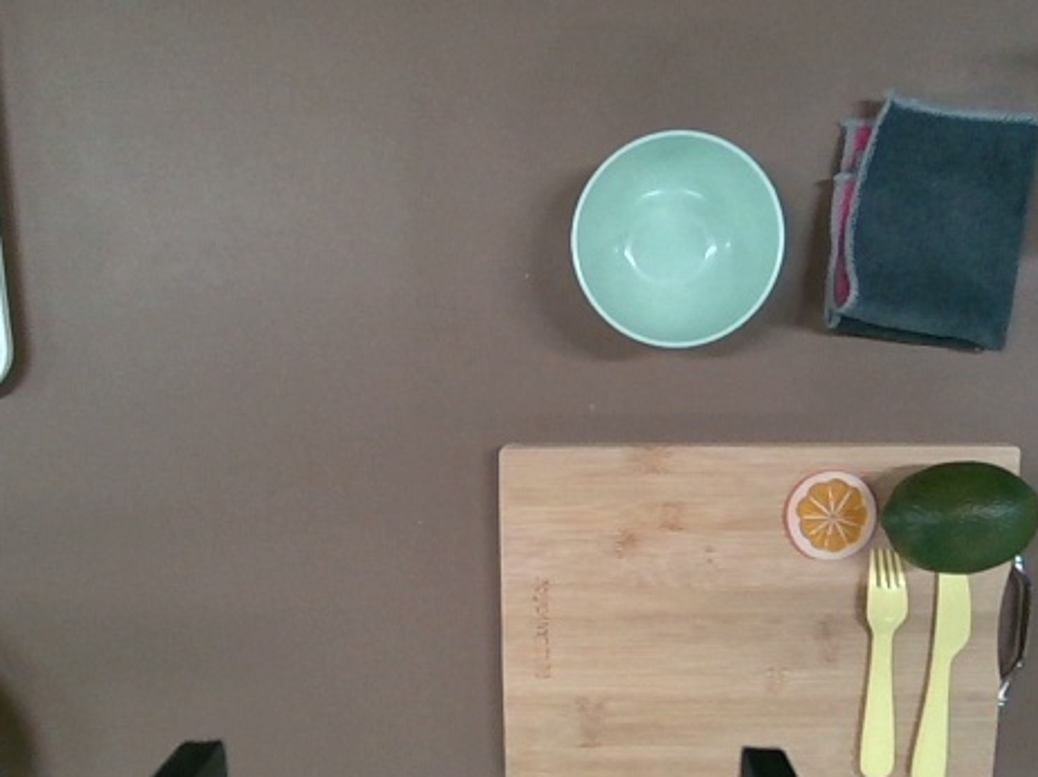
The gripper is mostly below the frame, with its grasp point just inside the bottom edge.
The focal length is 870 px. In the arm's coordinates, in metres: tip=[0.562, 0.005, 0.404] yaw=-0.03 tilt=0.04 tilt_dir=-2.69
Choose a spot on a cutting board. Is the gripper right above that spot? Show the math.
Cutting board: pixel (675, 638)
Spot straight below the gripper: (549, 462)
Gap right in the picture ≈ 0.081 m
Gap up in the picture ≈ -0.119 m
Picture right, in the arm's axes = (cos(yaw), sin(yaw)) = (cos(-0.03), sin(-0.03)) = (1.000, -0.030)
Picture up, in the arm's axes = (-sin(yaw), cos(yaw)) = (0.030, 1.000)
Move = gap right × picture right + gap up × picture up = 0.081 × (1.000, -0.030) + (-0.119) × (0.030, 1.000) = (0.077, -0.121) m
Goal = tip + move = (0.562, 0.005) + (0.077, -0.121) = (0.639, -0.116) m
Length of the move = √(0.077² + (-0.121)²) = 0.143 m
Lined up (within 0.02 m)? 0.143 ≥ 0.02, so no
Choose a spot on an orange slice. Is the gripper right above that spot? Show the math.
Orange slice: pixel (830, 515)
Spot straight below the gripper: (549, 462)
Gap right in the picture ≈ 0.177 m
Gap up in the picture ≈ -0.035 m
Picture right, in the arm's axes = (cos(yaw), sin(yaw)) = (cos(-0.03), sin(-0.03)) = (1.000, -0.030)
Picture up, in the arm's axes = (-sin(yaw), cos(yaw)) = (0.030, 1.000)
Move = gap right × picture right + gap up × picture up = 0.177 × (1.000, -0.030) + (-0.035) × (0.030, 1.000) = (0.176, -0.040) m
Goal = tip + move = (0.562, 0.005) + (0.176, -0.040) = (0.738, -0.035) m
Length of the move = √(0.176² + (-0.040)²) = 0.180 m
Lined up (within 0.02 m)? 0.180 ≥ 0.02, so no
